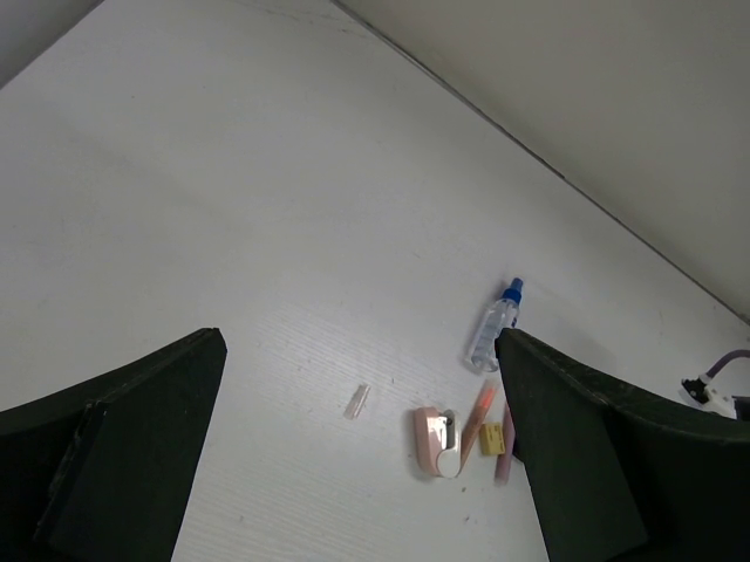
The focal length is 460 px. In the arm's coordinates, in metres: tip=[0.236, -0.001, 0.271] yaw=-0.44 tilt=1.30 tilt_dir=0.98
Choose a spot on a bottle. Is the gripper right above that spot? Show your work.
Bottle: at (500, 315)
Spot straight below the gripper: (219, 416)
Gap right in the picture: about 0.290 m
Gap up in the picture: about 0.120 m
Picture right, in the arm's axes = (cos(yaw), sin(yaw)) = (cos(-0.44), sin(-0.44)) = (0.905, -0.426)
Picture up, in the arm's axes = (-sin(yaw), cos(yaw)) = (0.426, 0.905)
Move = gap right * picture right + gap up * picture up = 0.290 * (0.905, -0.426) + 0.120 * (0.426, 0.905) = (0.314, -0.015) m
New position = tip + move = (0.236, -0.001) + (0.314, -0.015) = (0.550, -0.016) m
Distance to move = sqrt(0.314^2 + (-0.015)^2) = 0.314 m
Lined up (within 0.02 m)? 0.314 >= 0.02, so no
